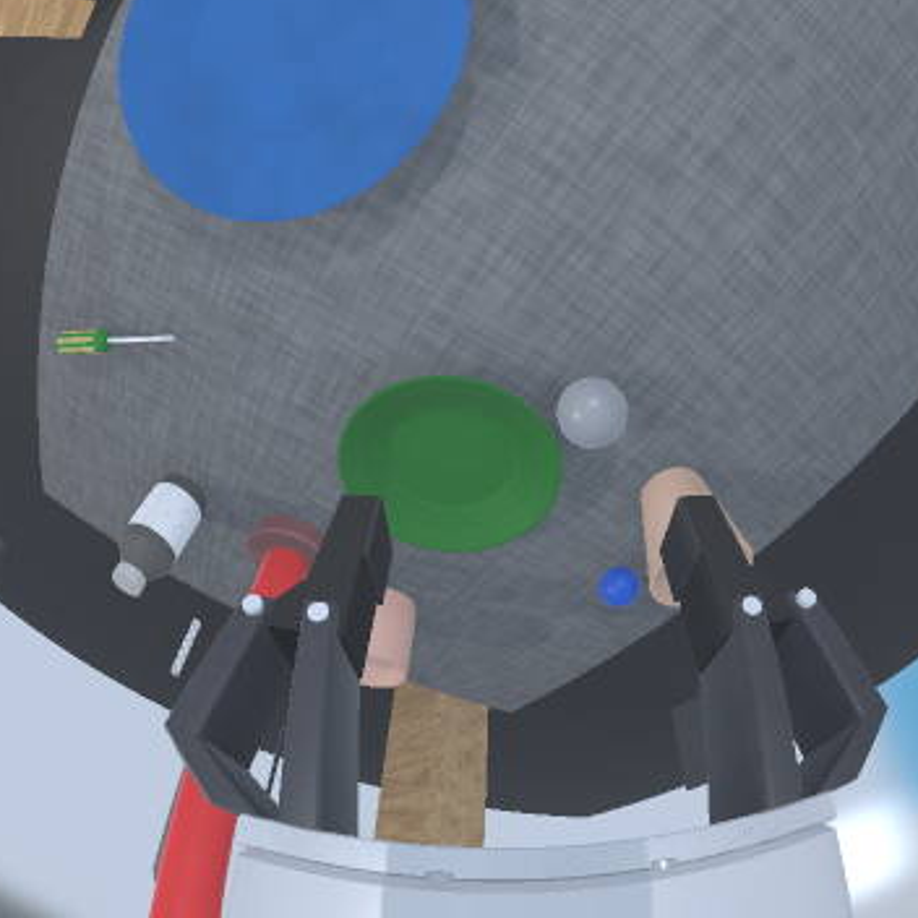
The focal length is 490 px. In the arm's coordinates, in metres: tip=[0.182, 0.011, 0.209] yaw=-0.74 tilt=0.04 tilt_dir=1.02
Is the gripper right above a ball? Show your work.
Ball: pixel (593, 413)
Spot straight below the gripper: (512, 284)
Error right in the image ~ 0.052 m
Error up in the image ~ -0.069 m
Image right, in the arm's axes = (cos(yaw), sin(yaw)) = (cos(-0.74), sin(-0.74)) = (0.738, -0.674)
Image up, in the arm's axes = (-sin(yaw), cos(yaw)) = (0.674, 0.738)
Move = error right * image right + error up * image up = 0.052 * (0.738, -0.674) + (-0.069) * (0.674, 0.738) = (-0.008, -0.086) m
Target = tip + move = (0.182, 0.011) + (-0.008, -0.086) = (0.174, -0.075) m
Length of the move = sqrt((-0.008)**2 + (-0.086)**2) = 0.086 m
Lined up (within 0.02 m)? 0.086 >= 0.02, so no
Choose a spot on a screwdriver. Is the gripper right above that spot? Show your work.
Screwdriver: pixel (97, 340)
Spot straight below the gripper: (512, 284)
Error right in the image ~ -0.333 m
Error up in the image ~ -0.020 m
Image right, in the arm's axes = (cos(yaw), sin(yaw)) = (cos(-0.74), sin(-0.74)) = (0.738, -0.674)
Image up, in the arm's axes = (-sin(yaw), cos(yaw)) = (0.674, 0.738)
Move = error right * image right + error up * image up = -0.333 * (0.738, -0.674) + (-0.020) * (0.674, 0.738) = (-0.259, 0.210) m
Target = tip + move = (0.182, 0.011) + (-0.259, 0.210) = (-0.077, 0.221) m
Length of the move = sqrt((-0.259)**2 + 0.210**2) = 0.333 m
Lined up (within 0.02 m)? 0.333 >= 0.02, so no
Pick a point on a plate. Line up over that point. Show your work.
Plate: pixel (452, 462)
Spot straight below the gripper: (512, 284)
Error right in the image ~ -0.043 m
Error up in the image ~ -0.141 m
Image right, in the arm's axes = (cos(yaw), sin(yaw)) = (cos(-0.74), sin(-0.74)) = (0.738, -0.674)
Image up, in the arm's axes = (-sin(yaw), cos(yaw)) = (0.674, 0.738)
Move = error right * image right + error up * image up = -0.043 * (0.738, -0.674) + (-0.141) * (0.674, 0.738) = (-0.127, -0.075) m
Target = tip + move = (0.182, 0.011) + (-0.127, -0.075) = (0.055, -0.064) m
Length of the move = sqrt((-0.127)**2 + (-0.075)**2) = 0.147 m
Lined up to begin with (within 0.02 m)? 0.147 >= 0.02, so no
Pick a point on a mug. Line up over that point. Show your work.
Mug: pixel (389, 642)
Spot straight below the gripper: (512, 284)
Error right in the image ~ -0.106 m
Error up in the image ~ -0.317 m
Image right, in the arm's axes = (cos(yaw), sin(yaw)) = (cos(-0.74), sin(-0.74)) = (0.738, -0.674)
Image up, in the arm's axes = (-sin(yaw), cos(yaw)) = (0.674, 0.738)
Move = error right * image right + error up * image up = -0.106 * (0.738, -0.674) + (-0.317) * (0.674, 0.738) = (-0.292, -0.163) m
Target = tip + move = (0.182, 0.011) + (-0.292, -0.163) = (-0.110, -0.152) m
Length of the move = sqrt((-0.292)**2 + (-0.163)**2) = 0.334 m
Lined up to begin with (within 0.02 m)? 0.334 >= 0.02, so no
